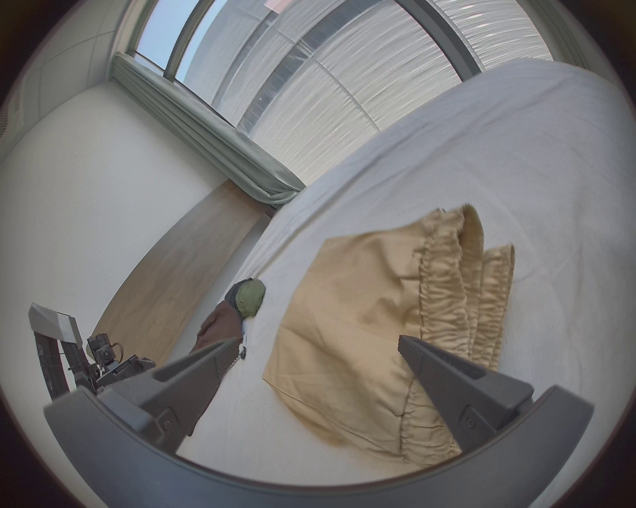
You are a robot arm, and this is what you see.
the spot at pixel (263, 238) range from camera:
100.7 cm
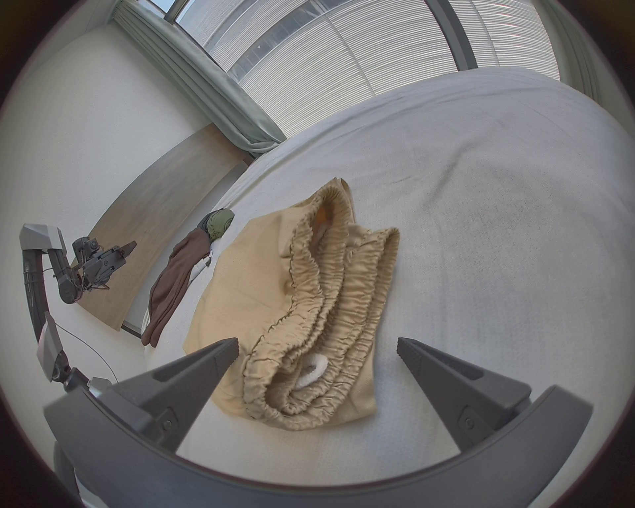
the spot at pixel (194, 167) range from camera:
89.9 cm
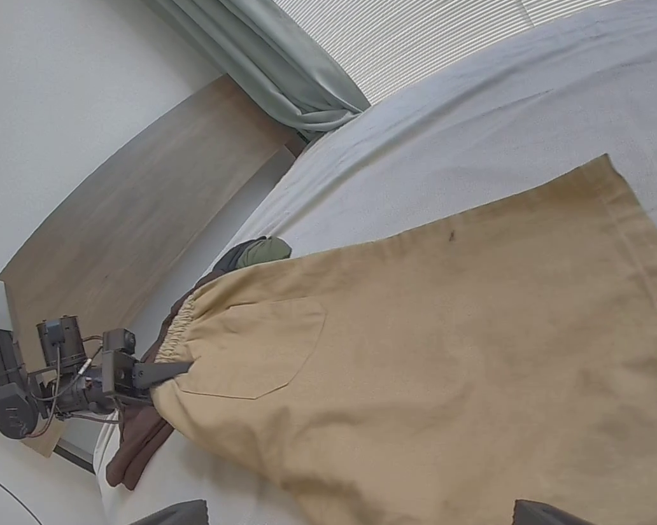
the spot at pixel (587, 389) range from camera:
11.1 cm
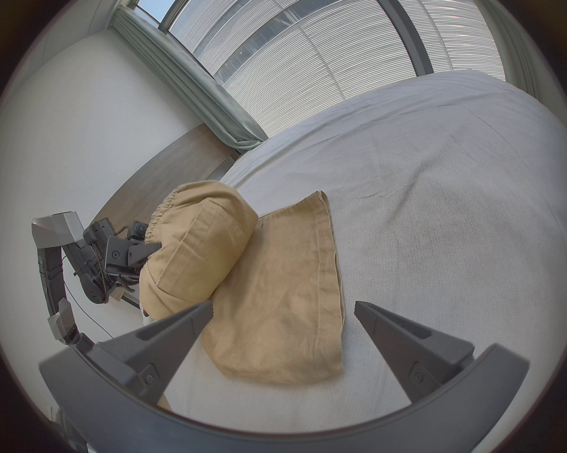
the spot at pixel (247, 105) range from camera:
105.7 cm
